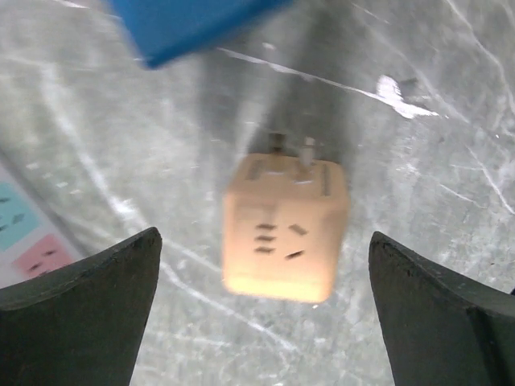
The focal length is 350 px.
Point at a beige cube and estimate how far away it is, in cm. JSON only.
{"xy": [286, 201], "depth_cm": 15.2}
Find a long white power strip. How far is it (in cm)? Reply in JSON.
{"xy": [6, 244], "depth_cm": 19.7}
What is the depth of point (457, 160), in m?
0.192
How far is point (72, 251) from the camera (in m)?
0.237
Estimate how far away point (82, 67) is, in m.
0.189
